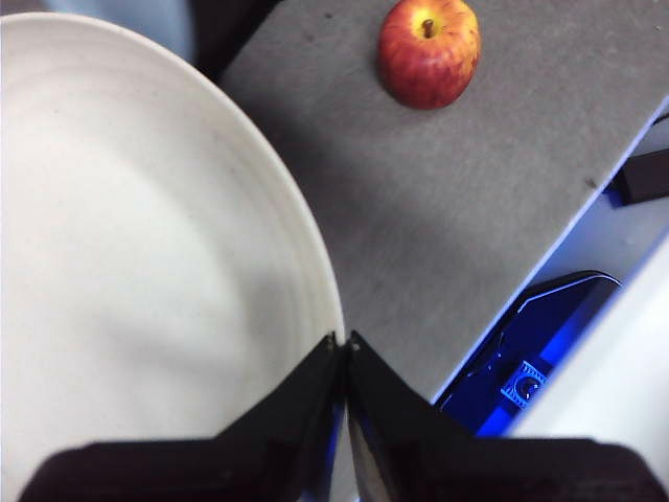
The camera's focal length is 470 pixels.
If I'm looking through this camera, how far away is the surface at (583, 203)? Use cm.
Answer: Depth: 33.1 centimeters.
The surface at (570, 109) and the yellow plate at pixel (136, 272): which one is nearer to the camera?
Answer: the yellow plate at pixel (136, 272)
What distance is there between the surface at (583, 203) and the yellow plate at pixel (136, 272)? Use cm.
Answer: Estimated: 29.2 centimeters.
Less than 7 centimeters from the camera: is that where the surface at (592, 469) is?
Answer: yes
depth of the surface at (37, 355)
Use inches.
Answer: 6.9 inches.
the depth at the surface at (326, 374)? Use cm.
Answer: It's 10.3 centimeters away.
